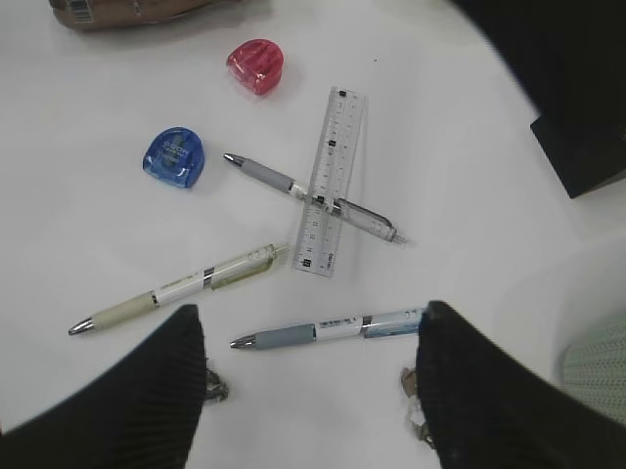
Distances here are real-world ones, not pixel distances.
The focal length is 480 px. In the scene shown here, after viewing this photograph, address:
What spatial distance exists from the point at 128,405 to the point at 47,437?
0.039ft

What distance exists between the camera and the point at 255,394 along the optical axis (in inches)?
12.21

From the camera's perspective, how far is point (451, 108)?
15.88 inches

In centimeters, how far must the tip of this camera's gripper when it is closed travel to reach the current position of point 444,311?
3.3

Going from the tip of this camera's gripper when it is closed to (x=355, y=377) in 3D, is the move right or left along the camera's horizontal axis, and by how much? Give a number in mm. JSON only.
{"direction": "right", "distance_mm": 28}

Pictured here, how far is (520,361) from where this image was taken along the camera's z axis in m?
0.342

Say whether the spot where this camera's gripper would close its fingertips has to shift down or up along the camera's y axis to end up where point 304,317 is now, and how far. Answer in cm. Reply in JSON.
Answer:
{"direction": "down", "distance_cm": 4.4}

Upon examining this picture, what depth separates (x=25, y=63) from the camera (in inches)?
14.42

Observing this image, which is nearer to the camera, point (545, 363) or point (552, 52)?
point (545, 363)

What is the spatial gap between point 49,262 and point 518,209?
34.4 cm

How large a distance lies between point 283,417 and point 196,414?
21.7 centimetres

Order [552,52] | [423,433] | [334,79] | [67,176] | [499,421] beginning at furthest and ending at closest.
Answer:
[552,52] > [334,79] > [67,176] > [423,433] > [499,421]

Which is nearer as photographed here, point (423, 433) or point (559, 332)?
point (423, 433)

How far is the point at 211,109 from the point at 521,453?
0.344m

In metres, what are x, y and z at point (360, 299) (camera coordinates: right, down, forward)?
(0.032, 0.059, 0.340)

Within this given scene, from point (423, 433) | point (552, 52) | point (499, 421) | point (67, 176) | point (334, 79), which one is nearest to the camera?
point (499, 421)

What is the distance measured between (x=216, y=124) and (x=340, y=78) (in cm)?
11.0

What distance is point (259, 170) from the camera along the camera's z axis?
13.80 inches

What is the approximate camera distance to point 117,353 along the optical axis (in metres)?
0.308

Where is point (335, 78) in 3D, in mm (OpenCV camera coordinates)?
(16, -114, 398)

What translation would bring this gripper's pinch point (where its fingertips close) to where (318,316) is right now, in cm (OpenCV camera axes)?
(0.3, 4.3, 21.0)

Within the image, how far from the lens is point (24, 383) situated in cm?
29.5

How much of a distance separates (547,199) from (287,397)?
0.254 m

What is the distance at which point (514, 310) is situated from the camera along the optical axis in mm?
354

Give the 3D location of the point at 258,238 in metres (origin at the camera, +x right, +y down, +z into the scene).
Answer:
(-0.040, 0.016, 0.343)

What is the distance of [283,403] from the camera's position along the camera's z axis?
31.1 cm

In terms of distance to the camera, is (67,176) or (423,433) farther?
(67,176)
